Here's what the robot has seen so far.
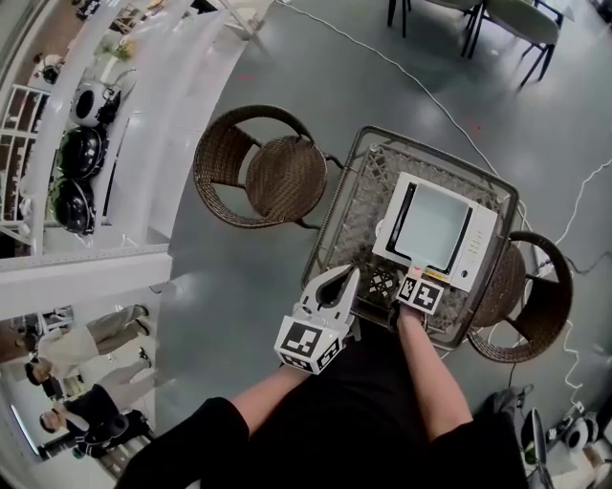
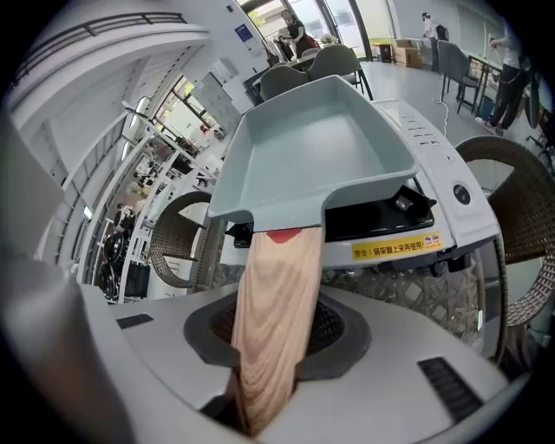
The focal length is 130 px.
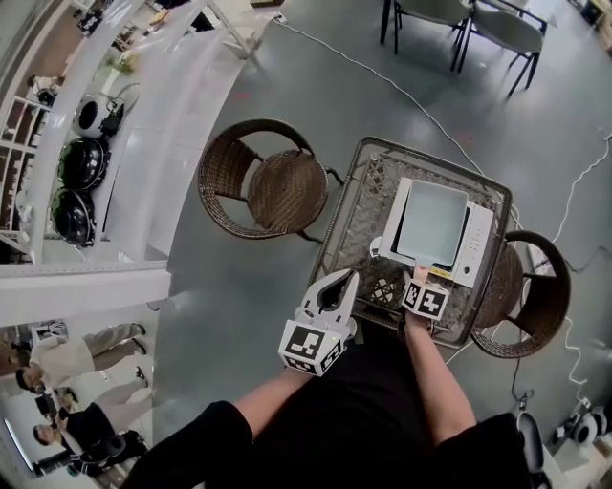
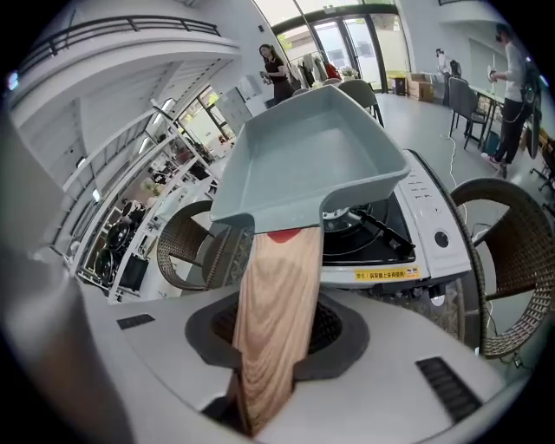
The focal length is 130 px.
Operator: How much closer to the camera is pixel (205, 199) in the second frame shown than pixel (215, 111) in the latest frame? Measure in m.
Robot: 3.06
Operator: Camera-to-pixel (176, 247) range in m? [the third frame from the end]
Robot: 0.69
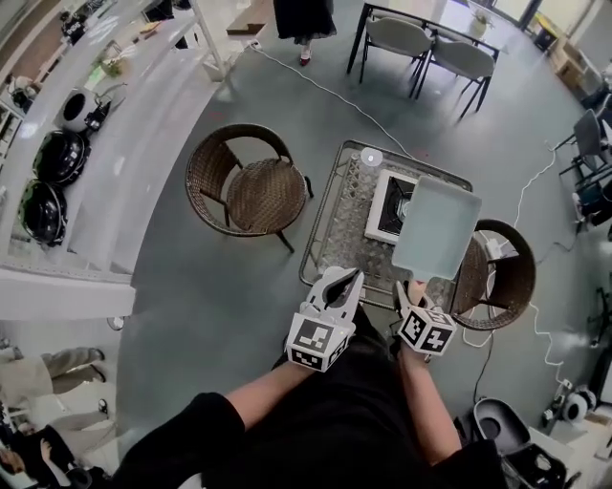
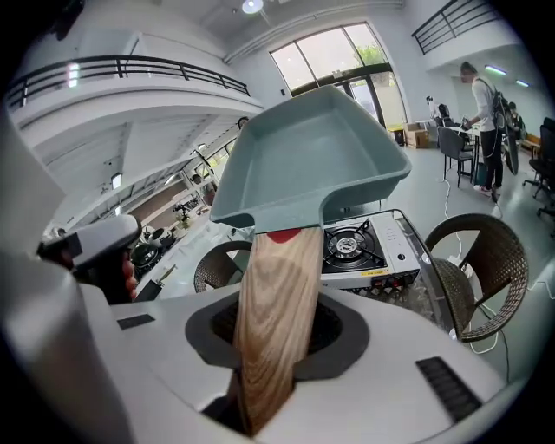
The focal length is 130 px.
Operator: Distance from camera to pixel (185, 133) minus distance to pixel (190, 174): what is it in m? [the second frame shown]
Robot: 2.28
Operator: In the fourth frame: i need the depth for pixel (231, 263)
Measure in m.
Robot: 0.35
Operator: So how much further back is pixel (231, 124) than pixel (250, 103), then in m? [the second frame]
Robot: 0.59
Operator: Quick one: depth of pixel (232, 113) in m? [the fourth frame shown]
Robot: 3.30
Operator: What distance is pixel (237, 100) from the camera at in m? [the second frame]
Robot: 2.83
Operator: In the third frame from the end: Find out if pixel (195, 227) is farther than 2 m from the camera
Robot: no
